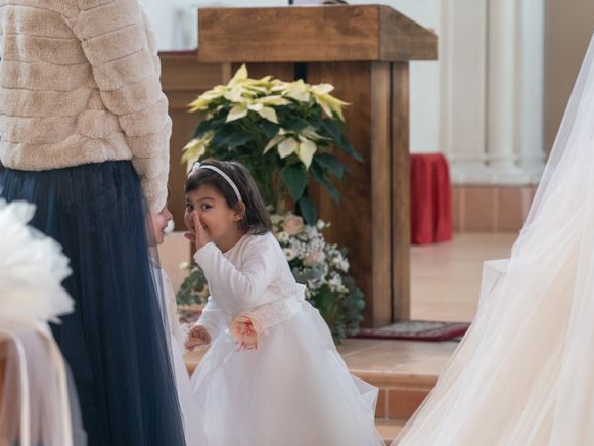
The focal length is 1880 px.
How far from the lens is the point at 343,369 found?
5345mm

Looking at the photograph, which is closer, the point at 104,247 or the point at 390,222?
the point at 104,247

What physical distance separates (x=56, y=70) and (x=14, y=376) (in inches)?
77.0

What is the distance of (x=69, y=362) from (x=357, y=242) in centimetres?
343

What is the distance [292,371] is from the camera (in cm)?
520

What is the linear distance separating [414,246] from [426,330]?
5.50 m

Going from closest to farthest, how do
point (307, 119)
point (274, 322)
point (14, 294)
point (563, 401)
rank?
1. point (14, 294)
2. point (563, 401)
3. point (274, 322)
4. point (307, 119)

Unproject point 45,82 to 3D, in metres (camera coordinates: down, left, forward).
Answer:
(-0.31, 0.55, 4.14)

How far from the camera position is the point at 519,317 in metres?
4.37

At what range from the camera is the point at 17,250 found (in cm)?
231

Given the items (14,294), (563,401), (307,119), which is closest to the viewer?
(14,294)

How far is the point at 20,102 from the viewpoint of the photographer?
13.7 ft

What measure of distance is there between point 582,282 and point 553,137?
11132 millimetres

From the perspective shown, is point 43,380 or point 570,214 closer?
point 43,380

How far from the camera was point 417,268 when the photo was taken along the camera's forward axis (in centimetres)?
1108

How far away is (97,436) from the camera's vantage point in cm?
406

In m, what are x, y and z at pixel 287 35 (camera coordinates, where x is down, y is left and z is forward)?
(-0.73, 0.04, 7.29)

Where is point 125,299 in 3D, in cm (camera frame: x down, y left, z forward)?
(17, 38, 416)

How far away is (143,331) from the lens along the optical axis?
13.8 ft

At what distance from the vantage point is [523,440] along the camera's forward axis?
4095 mm

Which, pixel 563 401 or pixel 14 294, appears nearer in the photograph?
pixel 14 294

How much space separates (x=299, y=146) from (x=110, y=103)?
2555 mm

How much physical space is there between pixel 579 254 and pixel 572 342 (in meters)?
0.27
